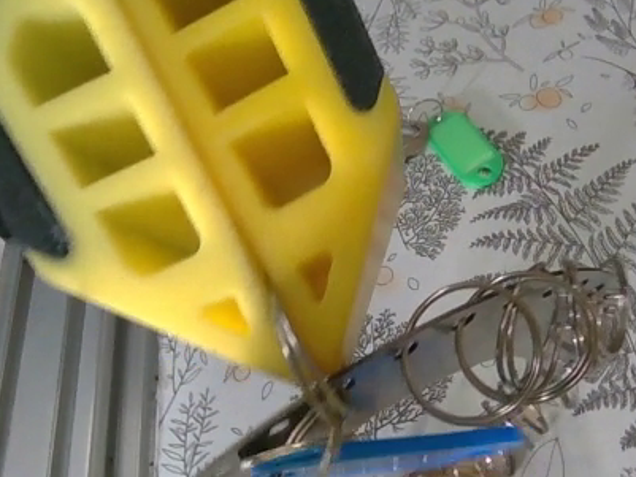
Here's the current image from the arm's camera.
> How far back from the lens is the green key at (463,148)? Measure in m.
The camera is 0.29 m from the green key at (463,148).
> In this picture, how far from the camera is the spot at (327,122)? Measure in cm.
8 cm.
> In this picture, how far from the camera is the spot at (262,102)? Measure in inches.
The camera is 3 in from the spot at (262,102).
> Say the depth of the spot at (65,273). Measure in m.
About 0.08 m.
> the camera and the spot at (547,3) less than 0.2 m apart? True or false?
false
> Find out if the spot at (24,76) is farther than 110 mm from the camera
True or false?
false
